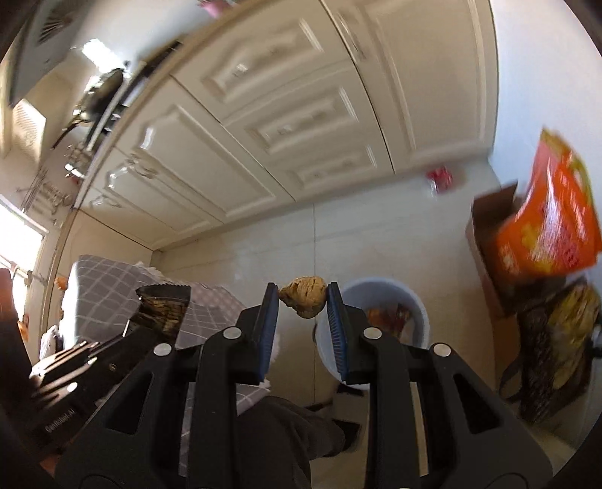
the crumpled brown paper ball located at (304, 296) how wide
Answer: 22 mm
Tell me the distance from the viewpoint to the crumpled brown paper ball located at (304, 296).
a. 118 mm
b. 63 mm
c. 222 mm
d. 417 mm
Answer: a
